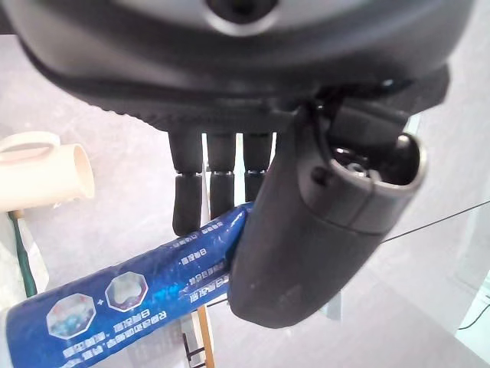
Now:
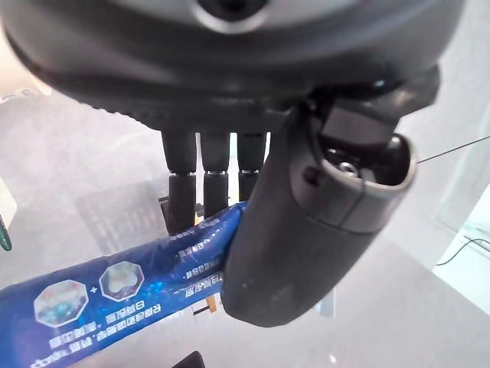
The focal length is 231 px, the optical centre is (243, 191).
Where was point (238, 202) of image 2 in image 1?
on the gripper
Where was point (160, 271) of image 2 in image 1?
on the gripper
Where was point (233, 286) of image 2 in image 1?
on the gripper
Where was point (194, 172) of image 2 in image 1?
moved
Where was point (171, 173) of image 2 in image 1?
moved
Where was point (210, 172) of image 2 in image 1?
on the gripper
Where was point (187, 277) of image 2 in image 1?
on the gripper
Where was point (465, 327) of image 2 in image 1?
out of view
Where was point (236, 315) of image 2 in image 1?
on the gripper
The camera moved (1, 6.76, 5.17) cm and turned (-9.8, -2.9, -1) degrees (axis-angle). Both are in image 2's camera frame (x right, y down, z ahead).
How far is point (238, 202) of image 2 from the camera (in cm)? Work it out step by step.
In image 1: it moves with the camera, so can't triangulate
Depth ≈ 7.4 cm
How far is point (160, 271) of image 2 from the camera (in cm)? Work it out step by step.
In image 1: it moves with the camera, so can't triangulate
Depth ≈ 6.7 cm
